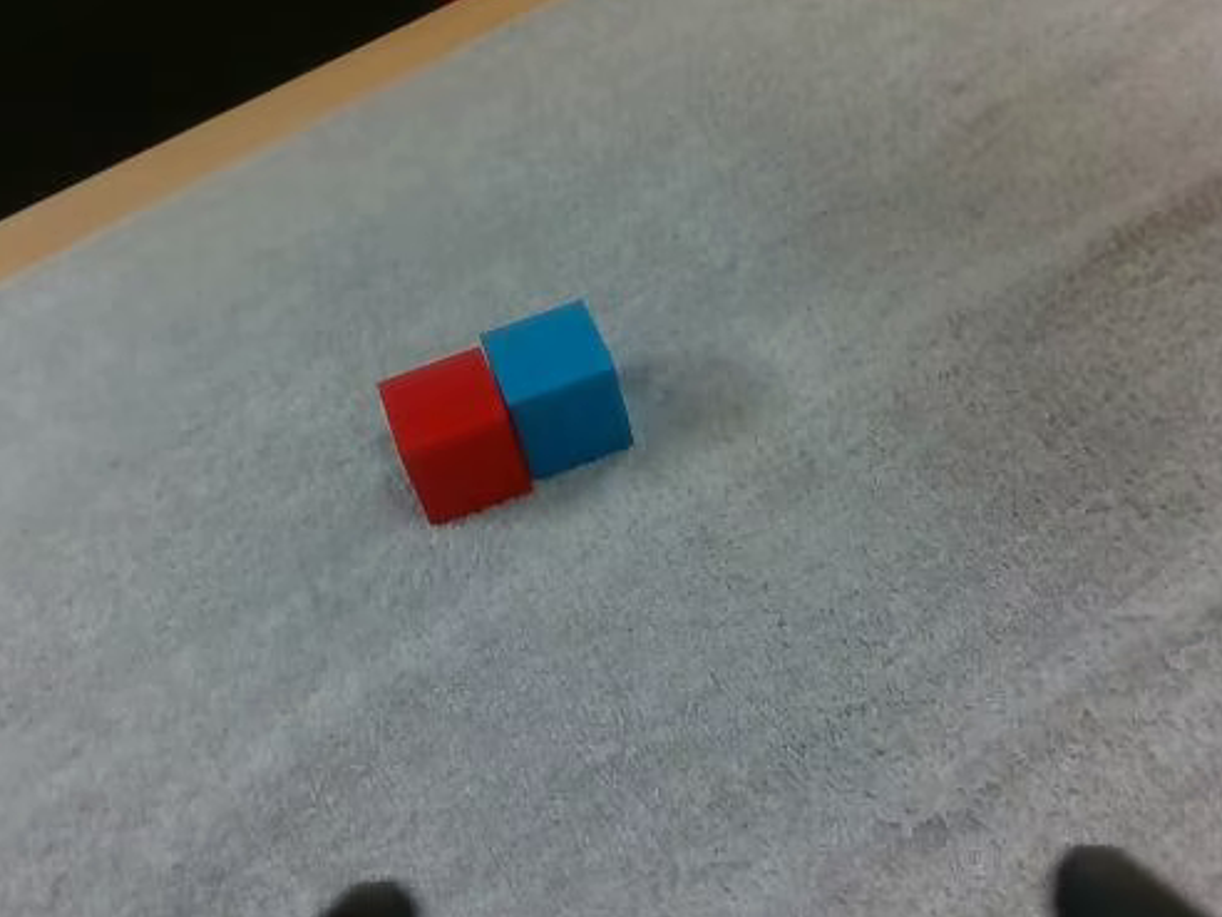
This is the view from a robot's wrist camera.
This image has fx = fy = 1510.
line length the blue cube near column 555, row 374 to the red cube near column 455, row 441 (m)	0.041
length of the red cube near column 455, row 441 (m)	0.054
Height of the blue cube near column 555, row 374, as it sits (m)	0.042
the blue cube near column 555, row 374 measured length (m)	0.054
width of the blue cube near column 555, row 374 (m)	0.038
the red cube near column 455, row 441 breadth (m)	0.038
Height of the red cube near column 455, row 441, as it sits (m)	0.041
